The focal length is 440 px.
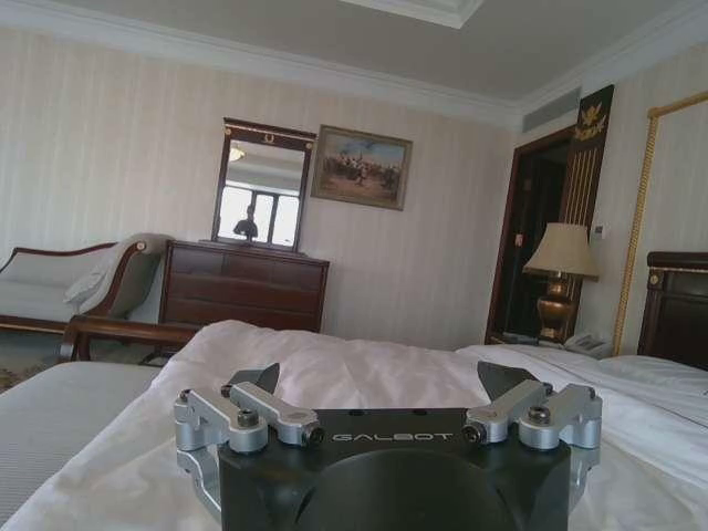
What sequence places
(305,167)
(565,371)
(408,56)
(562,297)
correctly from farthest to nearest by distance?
(305,167) → (408,56) → (562,297) → (565,371)

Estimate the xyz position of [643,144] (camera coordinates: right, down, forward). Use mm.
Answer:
(1645, -730, 2487)

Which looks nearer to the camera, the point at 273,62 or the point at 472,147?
the point at 273,62

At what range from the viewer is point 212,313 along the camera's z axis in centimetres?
313.9

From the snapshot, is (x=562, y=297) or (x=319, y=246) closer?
(x=562, y=297)

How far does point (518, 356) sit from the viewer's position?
1625 mm

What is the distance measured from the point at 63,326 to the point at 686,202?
359.1 cm

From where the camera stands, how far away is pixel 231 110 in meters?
3.54

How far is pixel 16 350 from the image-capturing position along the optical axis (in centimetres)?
283.2

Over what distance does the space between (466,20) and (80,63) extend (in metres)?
2.88

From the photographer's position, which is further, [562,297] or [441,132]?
[441,132]

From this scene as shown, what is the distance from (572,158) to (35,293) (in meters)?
3.77

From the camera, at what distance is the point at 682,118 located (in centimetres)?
225.7

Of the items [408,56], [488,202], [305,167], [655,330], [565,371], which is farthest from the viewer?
[488,202]

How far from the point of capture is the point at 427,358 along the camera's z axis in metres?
1.60

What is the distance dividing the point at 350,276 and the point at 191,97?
1.94 metres

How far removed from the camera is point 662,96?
2.41m

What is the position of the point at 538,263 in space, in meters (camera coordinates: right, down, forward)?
(1.115, -0.047, 2.675)

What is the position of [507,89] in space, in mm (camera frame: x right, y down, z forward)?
(1272, -1541, 3670)

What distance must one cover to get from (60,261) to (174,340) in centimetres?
224.4

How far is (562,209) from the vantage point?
10.223 ft

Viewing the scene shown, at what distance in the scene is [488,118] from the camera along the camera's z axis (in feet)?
12.88

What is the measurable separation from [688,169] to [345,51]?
242.6 cm
